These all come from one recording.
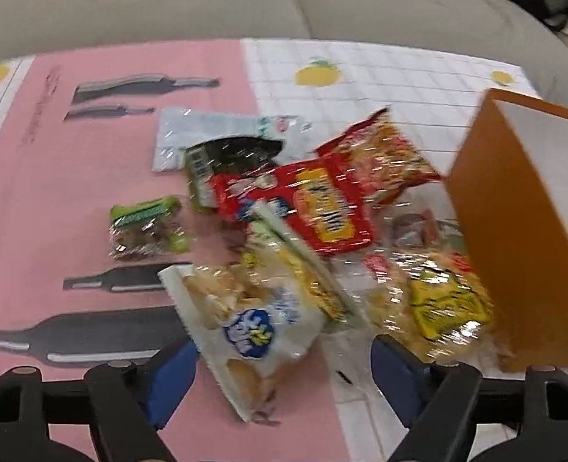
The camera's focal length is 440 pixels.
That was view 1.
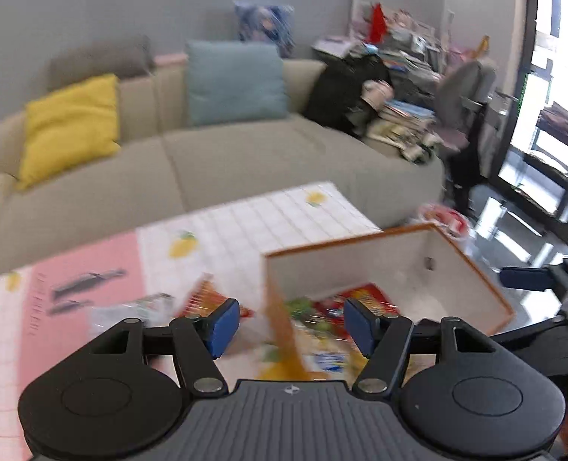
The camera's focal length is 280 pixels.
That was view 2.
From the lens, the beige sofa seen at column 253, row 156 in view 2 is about 0.824 m away.
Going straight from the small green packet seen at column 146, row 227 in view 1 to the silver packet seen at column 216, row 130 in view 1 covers 0.134 m.
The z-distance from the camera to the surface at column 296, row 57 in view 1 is 0.549 m.
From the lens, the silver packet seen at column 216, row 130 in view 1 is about 0.389 m away.
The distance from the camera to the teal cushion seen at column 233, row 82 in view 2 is 1.030 m.
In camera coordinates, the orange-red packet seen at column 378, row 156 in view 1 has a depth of 0.371 m.
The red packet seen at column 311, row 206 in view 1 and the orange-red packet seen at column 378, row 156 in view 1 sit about 0.083 m from each other.
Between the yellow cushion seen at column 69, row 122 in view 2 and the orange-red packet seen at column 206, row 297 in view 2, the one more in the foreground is the orange-red packet.
